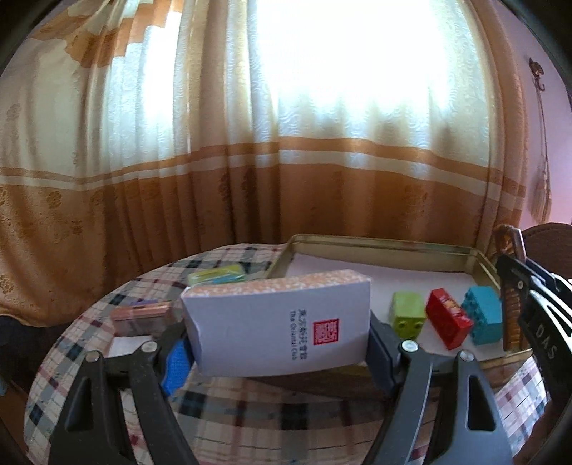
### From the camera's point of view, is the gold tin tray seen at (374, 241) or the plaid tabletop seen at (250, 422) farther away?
The gold tin tray.

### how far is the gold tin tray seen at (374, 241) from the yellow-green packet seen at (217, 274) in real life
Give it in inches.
8.5 inches.

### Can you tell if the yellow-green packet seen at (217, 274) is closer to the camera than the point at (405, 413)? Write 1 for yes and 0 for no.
0

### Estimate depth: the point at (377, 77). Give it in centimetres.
35.4 centimetres.

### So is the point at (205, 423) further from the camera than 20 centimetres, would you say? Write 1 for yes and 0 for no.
0

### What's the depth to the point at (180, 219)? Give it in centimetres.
72.6 centimetres.

